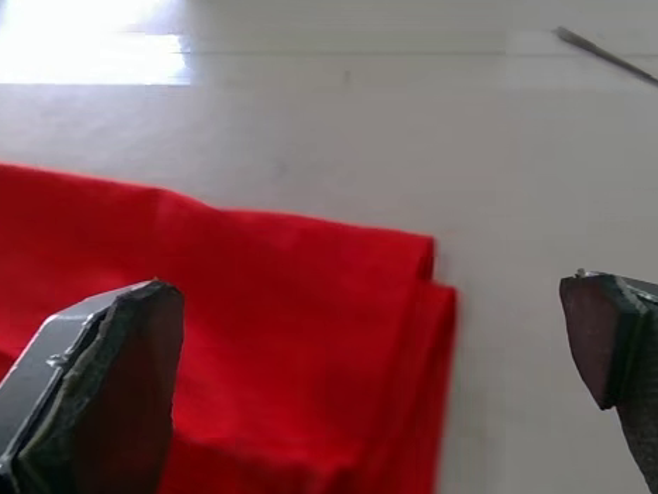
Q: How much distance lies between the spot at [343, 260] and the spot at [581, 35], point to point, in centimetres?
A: 17.9 cm
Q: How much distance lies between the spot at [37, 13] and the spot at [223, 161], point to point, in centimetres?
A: 24.8 cm
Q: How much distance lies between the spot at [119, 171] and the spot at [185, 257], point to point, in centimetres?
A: 7.9 cm
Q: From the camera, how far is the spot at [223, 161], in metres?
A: 0.231 m
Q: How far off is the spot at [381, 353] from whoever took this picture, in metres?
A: 0.148 m
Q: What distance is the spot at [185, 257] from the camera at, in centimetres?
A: 17.8 cm
